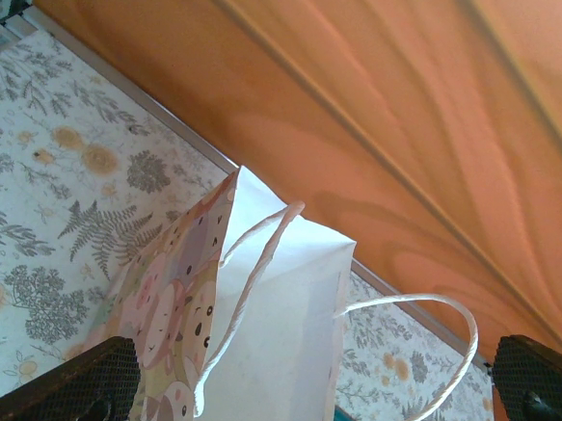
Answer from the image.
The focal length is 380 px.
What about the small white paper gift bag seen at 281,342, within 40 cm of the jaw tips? yes
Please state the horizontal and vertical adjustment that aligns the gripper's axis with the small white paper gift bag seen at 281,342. 2.5 cm left, 14.0 cm down
